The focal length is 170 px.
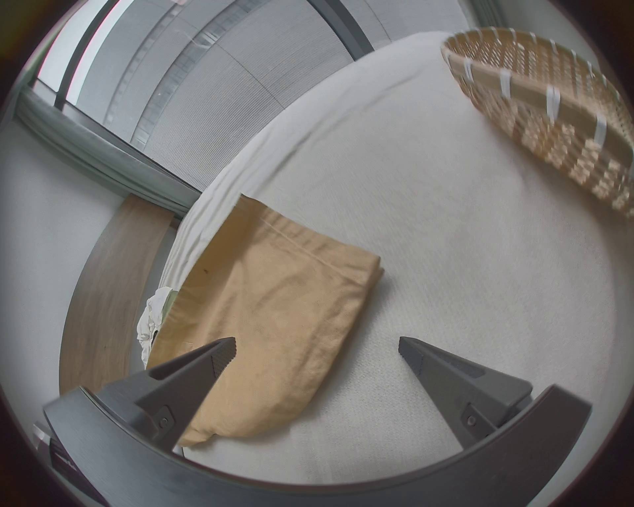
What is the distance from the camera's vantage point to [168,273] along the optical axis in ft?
2.184

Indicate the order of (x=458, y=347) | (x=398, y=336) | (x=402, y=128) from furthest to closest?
1. (x=402, y=128)
2. (x=398, y=336)
3. (x=458, y=347)

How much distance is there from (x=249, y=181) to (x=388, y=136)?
1.082 feet

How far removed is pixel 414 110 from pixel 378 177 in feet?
0.422

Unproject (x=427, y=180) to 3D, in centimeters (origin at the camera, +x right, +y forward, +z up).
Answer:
(9.4, 12.1, 6.2)

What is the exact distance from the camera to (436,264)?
9.6 centimetres

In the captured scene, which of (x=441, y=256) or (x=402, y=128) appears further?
(x=402, y=128)

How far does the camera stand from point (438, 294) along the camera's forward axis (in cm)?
8.9

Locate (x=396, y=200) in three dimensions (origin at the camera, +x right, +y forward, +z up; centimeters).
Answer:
(6.8, 13.3, 4.5)

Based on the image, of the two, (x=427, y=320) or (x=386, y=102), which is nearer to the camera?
(x=427, y=320)

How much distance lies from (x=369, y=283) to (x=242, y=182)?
17.25 inches

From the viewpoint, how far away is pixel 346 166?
19.1 centimetres

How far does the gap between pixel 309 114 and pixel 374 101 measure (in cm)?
23.2

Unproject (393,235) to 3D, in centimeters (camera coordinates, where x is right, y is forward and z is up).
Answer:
(5.9, 12.3, 1.4)

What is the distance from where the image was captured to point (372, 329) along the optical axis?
10.5cm

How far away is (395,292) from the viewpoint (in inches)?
4.18

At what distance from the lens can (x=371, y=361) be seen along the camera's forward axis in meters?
0.096

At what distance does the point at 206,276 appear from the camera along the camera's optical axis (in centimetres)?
24.3

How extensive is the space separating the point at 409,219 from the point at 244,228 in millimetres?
215

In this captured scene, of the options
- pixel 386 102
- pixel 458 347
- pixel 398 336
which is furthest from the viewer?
pixel 386 102

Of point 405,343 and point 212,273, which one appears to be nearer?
point 405,343

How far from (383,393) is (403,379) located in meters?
0.015

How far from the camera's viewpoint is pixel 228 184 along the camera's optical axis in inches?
21.68
